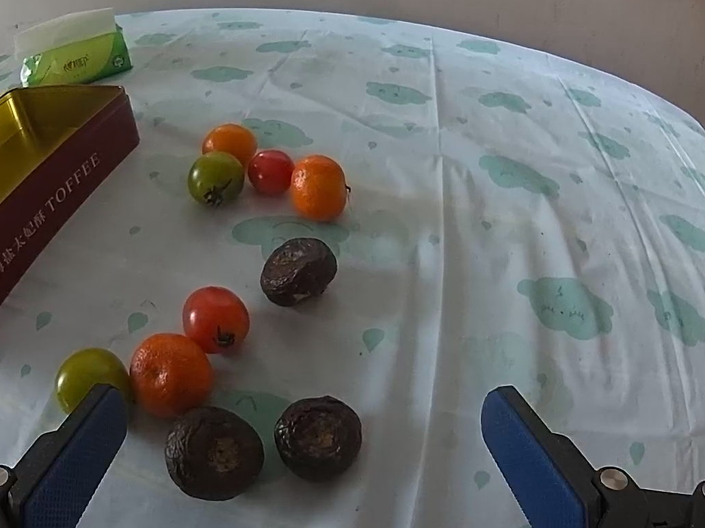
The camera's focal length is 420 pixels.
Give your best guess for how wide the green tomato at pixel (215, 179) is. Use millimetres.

35 mm

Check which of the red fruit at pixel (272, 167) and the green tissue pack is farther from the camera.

The green tissue pack

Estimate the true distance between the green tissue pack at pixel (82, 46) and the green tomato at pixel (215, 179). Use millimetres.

318 mm

